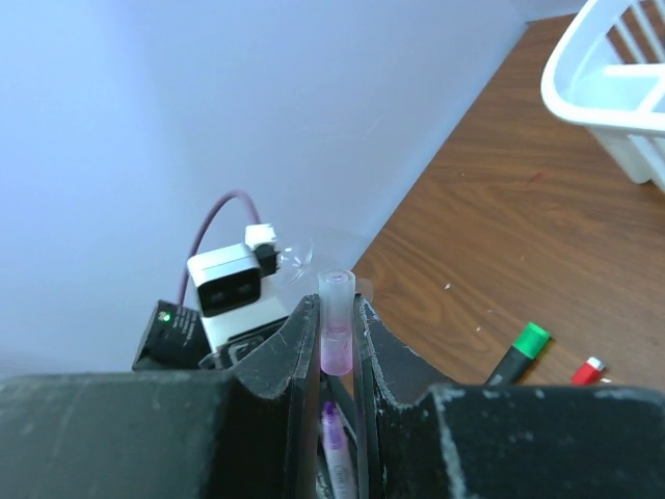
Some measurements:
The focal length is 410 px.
Operator: Could you estimate how far the spot at (333, 125) is from the camera? Use inches.
Robot: 27.5 inches.
Operator: Camera distance of the spot at (120, 128)? Use inches.
Robot: 23.0 inches.
Operator: the spot at (459, 306) further from lens than the spot at (96, 350)
Robot: Nope.
Operator: Between the spot at (244, 96) and the spot at (366, 343), which is nearer the lens?
Robot: The spot at (366, 343).
Operator: Depth of the spot at (69, 145) from the viewer? Use inches.
Robot: 22.4 inches.
Operator: What's the straight distance from the spot at (120, 128) over to the spot at (459, 306)? Use inches.
Robot: 21.3 inches.
